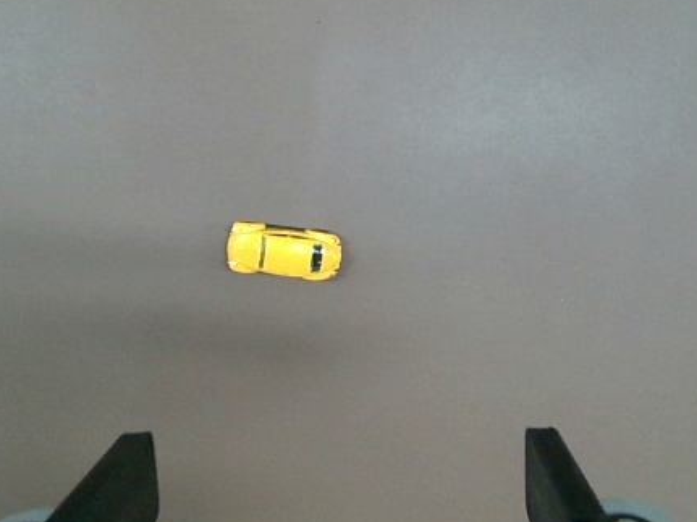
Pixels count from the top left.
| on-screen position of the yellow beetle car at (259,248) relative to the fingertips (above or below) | Above. |
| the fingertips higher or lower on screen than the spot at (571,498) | Higher. |
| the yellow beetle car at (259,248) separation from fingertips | 0.409m. |
